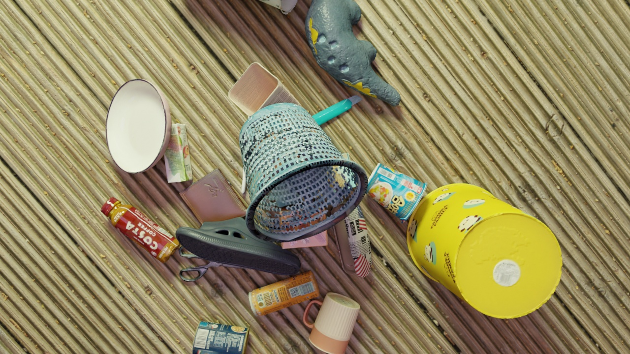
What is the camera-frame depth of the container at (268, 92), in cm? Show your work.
Opposite edges: (253, 62), (298, 104)
Physical span across the view: about 12.5 cm
Span in pixels = sqrt((298 - 253)^2 + (104 - 62)^2) = 62 px
Focal length: about 450 px
Distance = focal length * physical span / span in pixels = 450 * 12.5 / 62 = 90.7 cm
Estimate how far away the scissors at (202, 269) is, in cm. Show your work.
Opposite edges: (179, 247), (242, 268)
Physical span across the view: about 14.7 cm
Span in pixels = sqrt((242 - 179)^2 + (268 - 247)^2) = 66 px
Distance = focal length * physical span / span in pixels = 450 * 14.7 / 66 = 100.2 cm
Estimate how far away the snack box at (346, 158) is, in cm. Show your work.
Opposite edges: (279, 205), (350, 156)
Physical span across the view: about 18.3 cm
Span in pixels = sqrt((350 - 279)^2 + (205 - 156)^2) = 86 px
Distance = focal length * physical span / span in pixels = 450 * 18.3 / 86 = 95.8 cm
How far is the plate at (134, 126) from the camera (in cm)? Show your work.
Opposite edges: (138, 79), (138, 172)
Physical span across the view: about 19.2 cm
Span in pixels = 172 - 79 = 93 px
Distance = focal length * physical span / span in pixels = 450 * 19.2 / 93 = 92.9 cm
